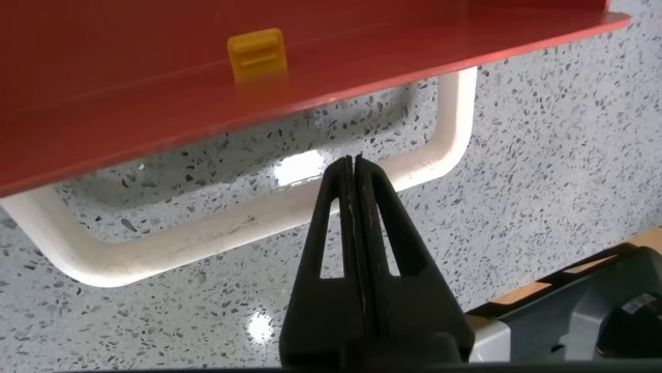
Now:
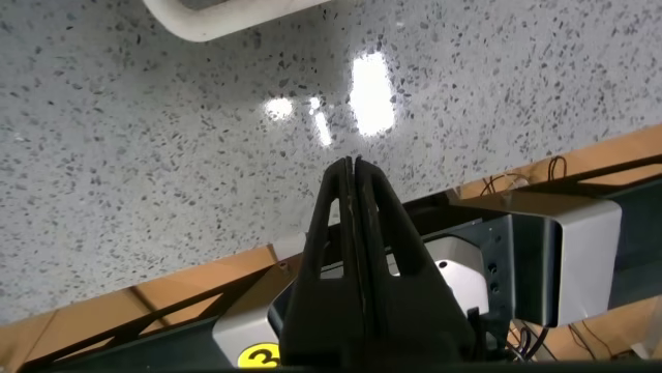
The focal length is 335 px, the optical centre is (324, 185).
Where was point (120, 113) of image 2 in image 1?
[49, 351]
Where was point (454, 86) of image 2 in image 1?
hidden
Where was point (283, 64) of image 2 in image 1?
[227, 291]
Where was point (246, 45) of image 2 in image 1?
[191, 281]
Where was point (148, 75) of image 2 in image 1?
[87, 316]
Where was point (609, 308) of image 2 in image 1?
out of view
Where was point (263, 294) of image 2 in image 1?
out of view
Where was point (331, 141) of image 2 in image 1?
[270, 338]
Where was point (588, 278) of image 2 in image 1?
out of view
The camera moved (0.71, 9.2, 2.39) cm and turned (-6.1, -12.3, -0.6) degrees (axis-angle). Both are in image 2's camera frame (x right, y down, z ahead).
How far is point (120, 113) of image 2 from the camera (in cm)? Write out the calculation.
Match in image 1: (49, 351)
Lens distortion: small
Without the rotation = (49, 351) rotated by (6.1, 12.3, 0.6) degrees = (160, 289)
Parallax in y = 289 - 113 = 176 px
Pixels from centre = 289 - 185 = 104 px
Depth = (focal length * move down - pixels from centre * move ahead) / parallax = (335 * 9.2 - 104 * 2.39) / 176 = (3082 - 248.56) / 176 = 2833.44 / 176 = 16.1 cm
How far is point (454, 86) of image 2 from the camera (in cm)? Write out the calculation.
Match in image 1: hidden, so can't triangulate
Depth by eye ~ 17.5 cm
